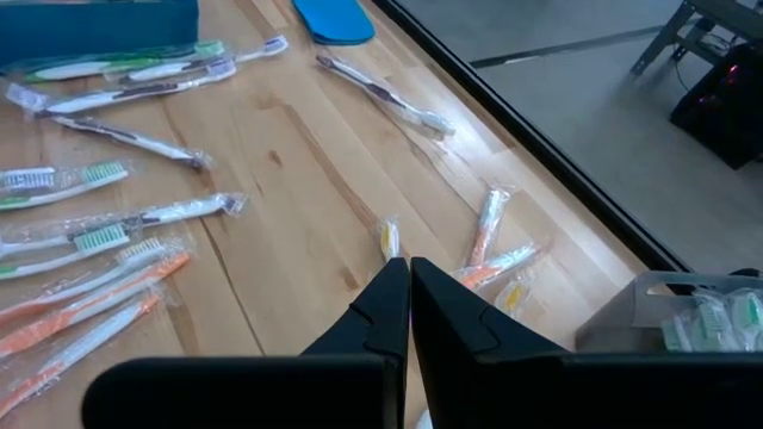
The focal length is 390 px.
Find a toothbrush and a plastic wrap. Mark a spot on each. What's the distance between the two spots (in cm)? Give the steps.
Toothbrush: at (427, 118), depth ≈ 44.7 cm
Plastic wrap: at (32, 186), depth ≈ 29.8 cm
Difference across the image ≈ 33.5 cm
Depth difference = 44.7 - 29.8 = 14.9 cm
Distance = √(difference across the image² + depth difference²) = √(33.5² + 14.9²) = 36.7 cm
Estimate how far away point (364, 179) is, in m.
0.381
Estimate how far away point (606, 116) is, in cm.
223.3
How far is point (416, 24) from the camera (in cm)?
56.2
